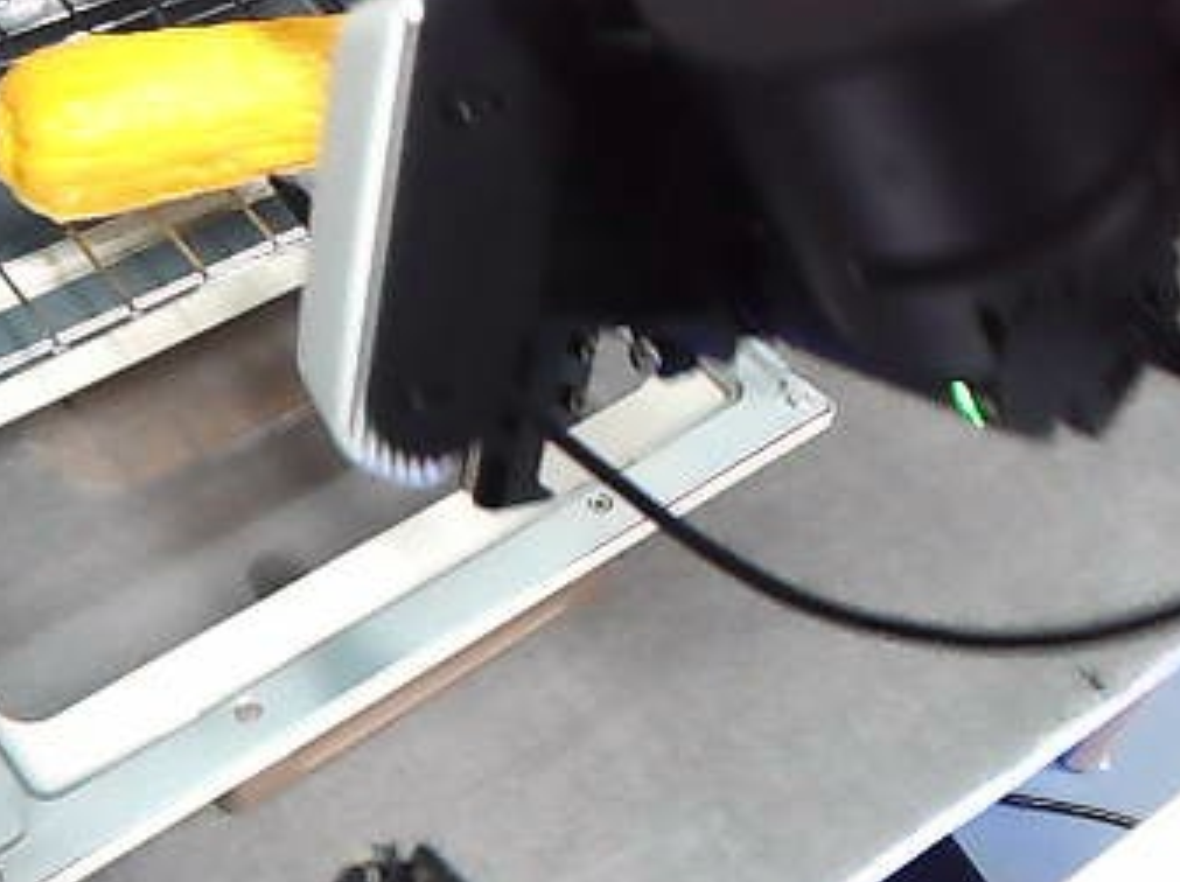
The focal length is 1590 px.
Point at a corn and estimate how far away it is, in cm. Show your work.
Pixel: (141, 120)
Opposite edges: (157, 33), (172, 197)
Apparent size = √((172 − 157)² + (197 − 33)²) = 165 px
True size ≈ 4.1 cm
Depth = focal length × true size ÷ apparent size = 1590 × 4.1 ÷ 165 = 39.5 cm
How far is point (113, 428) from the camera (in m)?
0.494
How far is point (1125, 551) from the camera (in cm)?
51.3
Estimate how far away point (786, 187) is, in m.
0.210
